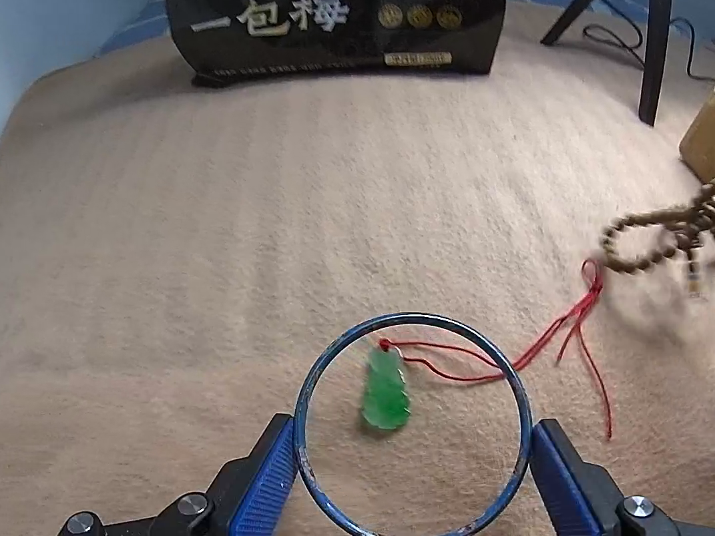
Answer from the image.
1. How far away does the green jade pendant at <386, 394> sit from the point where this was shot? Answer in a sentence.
Seen from the camera, the green jade pendant at <386, 394> lies at a depth of 0.145 m.
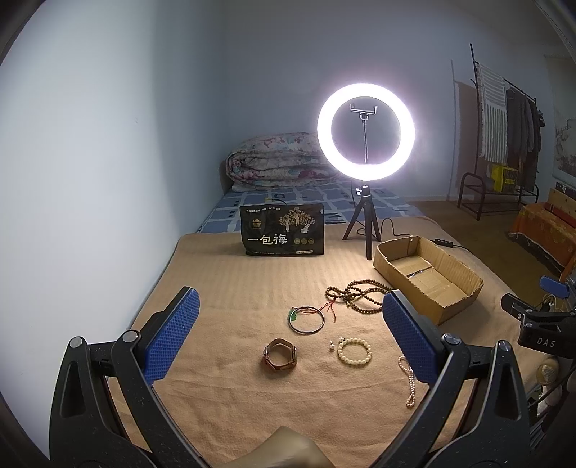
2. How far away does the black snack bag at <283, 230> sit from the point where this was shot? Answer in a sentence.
Seen from the camera, the black snack bag at <283, 230> lies at a depth of 0.620 m.
